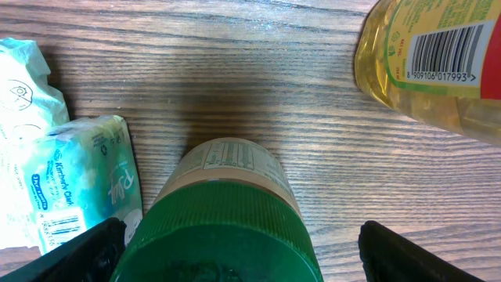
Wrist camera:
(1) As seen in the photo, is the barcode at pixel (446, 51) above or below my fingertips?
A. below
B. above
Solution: B
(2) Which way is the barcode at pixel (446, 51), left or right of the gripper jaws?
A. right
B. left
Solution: A
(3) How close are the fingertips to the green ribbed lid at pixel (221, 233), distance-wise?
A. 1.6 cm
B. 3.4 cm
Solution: B
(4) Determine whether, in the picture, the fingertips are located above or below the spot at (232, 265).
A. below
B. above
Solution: B
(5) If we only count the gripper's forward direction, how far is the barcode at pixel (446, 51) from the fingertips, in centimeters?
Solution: 1.2 cm.
